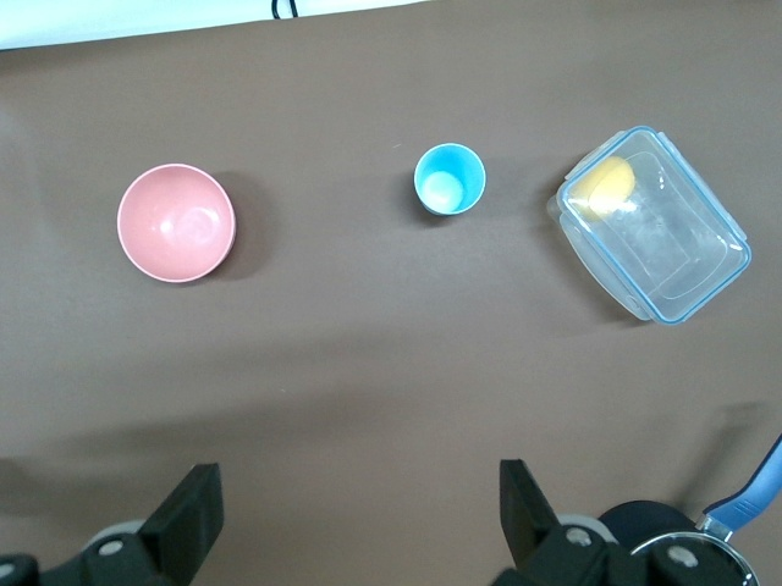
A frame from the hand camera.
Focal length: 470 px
the pink bowl width estimate	0.131 m
depth of the pink bowl	0.572 m
distance camera to the blue cup	0.582 m
